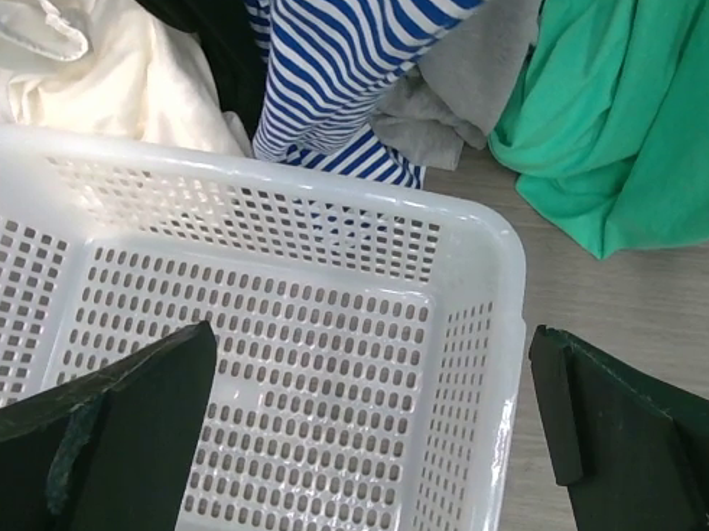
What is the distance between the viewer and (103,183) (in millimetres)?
375

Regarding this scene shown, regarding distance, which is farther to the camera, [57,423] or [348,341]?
[348,341]

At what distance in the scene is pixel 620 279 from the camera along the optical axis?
403mm

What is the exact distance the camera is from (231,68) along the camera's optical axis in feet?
1.204

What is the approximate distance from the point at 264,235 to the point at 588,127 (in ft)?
0.734

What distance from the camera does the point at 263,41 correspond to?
361 mm

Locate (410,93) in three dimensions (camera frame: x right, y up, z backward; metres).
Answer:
(0.041, 0.124, -0.407)

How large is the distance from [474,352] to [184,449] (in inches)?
8.73

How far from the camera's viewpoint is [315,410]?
0.392 metres

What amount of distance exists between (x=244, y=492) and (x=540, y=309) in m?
0.243

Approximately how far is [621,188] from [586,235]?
1.76 inches

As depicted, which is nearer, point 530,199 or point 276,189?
point 276,189

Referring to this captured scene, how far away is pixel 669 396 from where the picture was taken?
0.093 m

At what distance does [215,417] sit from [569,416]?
317mm

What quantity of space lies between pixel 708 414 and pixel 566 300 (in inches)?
13.12

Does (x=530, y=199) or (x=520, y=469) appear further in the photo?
(x=530, y=199)

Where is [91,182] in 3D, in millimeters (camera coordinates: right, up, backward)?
(-170, 54, -376)

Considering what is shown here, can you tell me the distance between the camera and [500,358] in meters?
0.293

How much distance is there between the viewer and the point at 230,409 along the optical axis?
396 mm

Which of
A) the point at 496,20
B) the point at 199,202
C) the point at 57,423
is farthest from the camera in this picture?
the point at 199,202

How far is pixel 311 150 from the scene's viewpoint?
0.360 meters

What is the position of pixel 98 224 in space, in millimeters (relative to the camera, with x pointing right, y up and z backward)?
(-188, 30, -426)

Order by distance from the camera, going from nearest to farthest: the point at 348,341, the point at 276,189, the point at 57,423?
the point at 57,423 → the point at 276,189 → the point at 348,341
